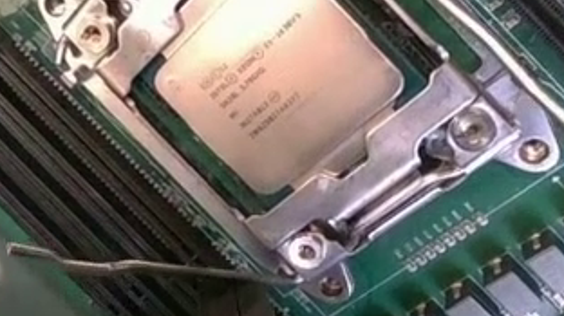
**will need to grip the cpu, how wide is it
I need it in cm. Just the number.**
4.3

**Quick one: depth of the cpu, in cm? Just the number.**
15.2

